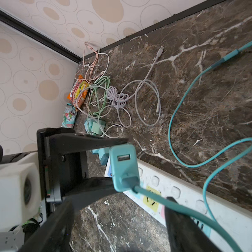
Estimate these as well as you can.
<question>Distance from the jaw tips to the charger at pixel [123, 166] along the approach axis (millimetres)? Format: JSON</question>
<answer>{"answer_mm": 41}</answer>
